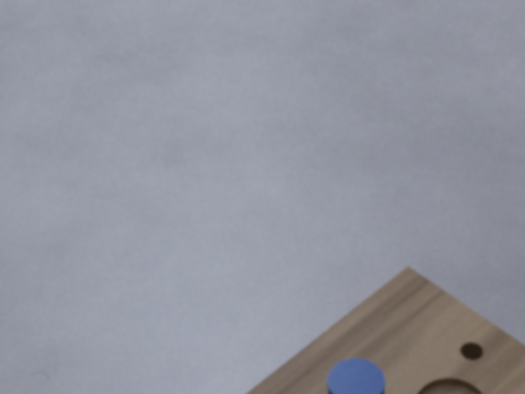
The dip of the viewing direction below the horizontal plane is 44°.
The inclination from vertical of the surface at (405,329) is 90°.
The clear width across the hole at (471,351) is 7 millimeters.
